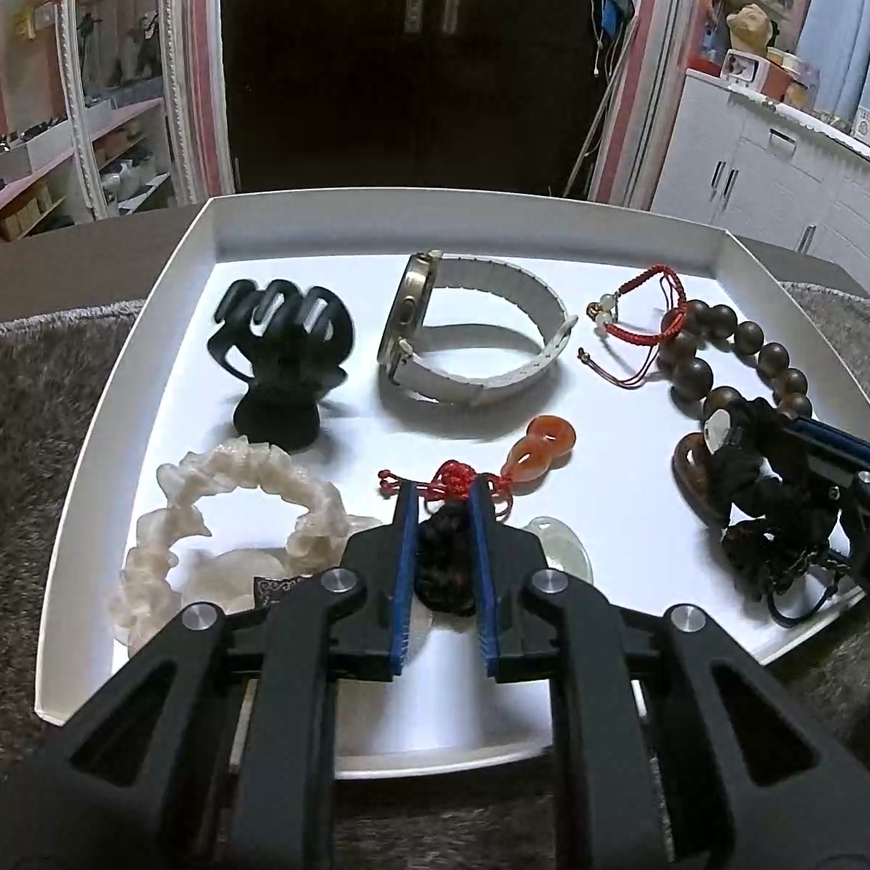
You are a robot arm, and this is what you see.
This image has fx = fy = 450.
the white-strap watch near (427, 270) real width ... 6.2 centimeters.
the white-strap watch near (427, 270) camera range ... 15.7 centimeters.
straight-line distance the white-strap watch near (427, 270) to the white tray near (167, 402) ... 11.2 centimeters.
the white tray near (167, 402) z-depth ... 15.3 centimeters.
